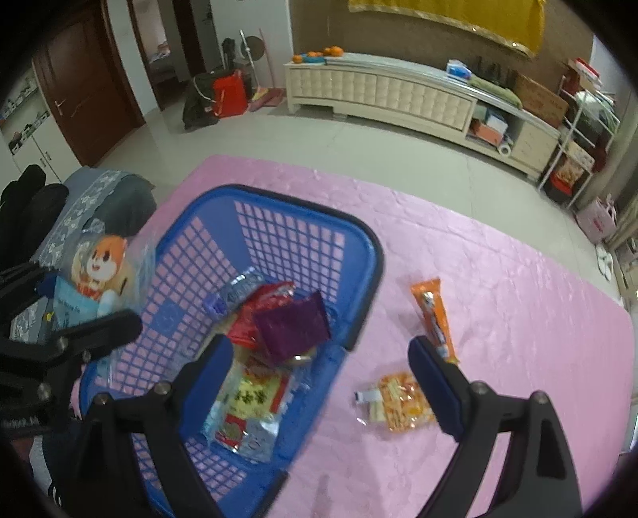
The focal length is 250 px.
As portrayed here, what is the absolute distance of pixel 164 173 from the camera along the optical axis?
3.759ft

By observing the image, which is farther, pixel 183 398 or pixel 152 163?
pixel 152 163

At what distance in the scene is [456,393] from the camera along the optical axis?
0.07 m

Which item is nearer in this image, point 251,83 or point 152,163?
point 152,163

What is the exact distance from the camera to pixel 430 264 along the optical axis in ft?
0.97

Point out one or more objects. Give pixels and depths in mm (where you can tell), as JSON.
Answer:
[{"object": "pink tablecloth", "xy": [518, 319], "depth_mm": 246}, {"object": "blue mesh basket", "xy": [359, 255]}]

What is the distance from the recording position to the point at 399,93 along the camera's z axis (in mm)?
1005

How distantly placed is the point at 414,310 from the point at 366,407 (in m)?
0.12

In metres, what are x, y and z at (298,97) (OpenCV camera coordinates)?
(-0.131, -1.084, 1.243)

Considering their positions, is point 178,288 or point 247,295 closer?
point 178,288

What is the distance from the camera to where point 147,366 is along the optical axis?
0.18 metres

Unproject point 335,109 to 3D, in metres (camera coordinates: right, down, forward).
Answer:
(0.097, -0.974, 1.235)

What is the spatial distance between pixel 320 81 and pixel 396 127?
528 millimetres

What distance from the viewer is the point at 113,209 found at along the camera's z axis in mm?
445

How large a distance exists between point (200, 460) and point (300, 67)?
1.61 m

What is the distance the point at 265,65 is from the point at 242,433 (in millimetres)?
2053

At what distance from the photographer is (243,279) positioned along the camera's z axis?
26.5cm

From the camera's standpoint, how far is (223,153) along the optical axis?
117.4 centimetres
